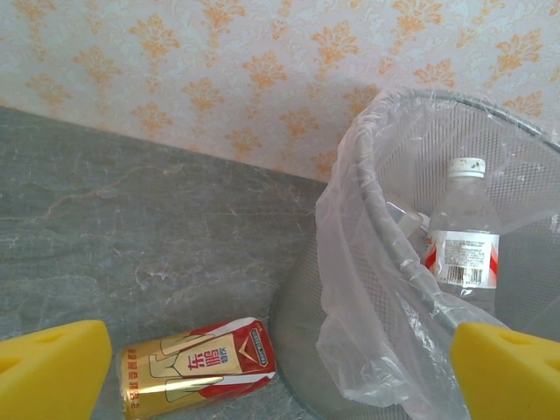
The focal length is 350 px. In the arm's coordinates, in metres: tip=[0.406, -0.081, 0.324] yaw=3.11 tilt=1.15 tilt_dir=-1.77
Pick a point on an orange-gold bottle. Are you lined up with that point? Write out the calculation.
Orange-gold bottle: pixel (197, 368)
Going straight down, the gripper lands: below the image
Gap right in the image ≈ 0.006 m
Gap up in the image ≈ 0.049 m
Image right, in the arm's axes = (cos(yaw), sin(yaw)) = (cos(3.11), sin(3.11)) = (-1.000, 0.032)
Image up, in the arm's axes = (-sin(yaw), cos(yaw)) = (-0.032, -1.000)
Move = gap right · image right + gap up · image up = 0.006 · (-1.000, 0.032) + 0.049 · (-0.032, -1.000) = (-0.008, -0.049) m
Goal = tip + move = (0.406, -0.081) + (-0.008, -0.049) = (0.398, -0.130) m
Distance to move = √((-0.008)² + (-0.049)²) = 0.050 m
Lined up (within 0.02 m)? 0.050 ≥ 0.02, so no
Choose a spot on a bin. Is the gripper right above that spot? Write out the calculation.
Bin: pixel (385, 263)
Going straight down, the gripper lands: below the image
Gap right in the image ≈ 0.070 m
Gap up in the image ≈ 0.057 m
Image right, in the arm's axes = (cos(yaw), sin(yaw)) = (cos(3.11), sin(3.11)) = (-1.000, 0.032)
Image up, in the arm's axes = (-sin(yaw), cos(yaw)) = (-0.032, -1.000)
Move = gap right · image right + gap up · image up = 0.070 · (-1.000, 0.032) + 0.057 · (-0.032, -1.000) = (-0.072, -0.055) m
Goal = tip + move = (0.406, -0.081) + (-0.072, -0.055) = (0.334, -0.136) m
Distance to move = √((-0.072)² + (-0.055)²) = 0.091 m
Lined up (within 0.02 m)? 0.091 ≥ 0.02, so no
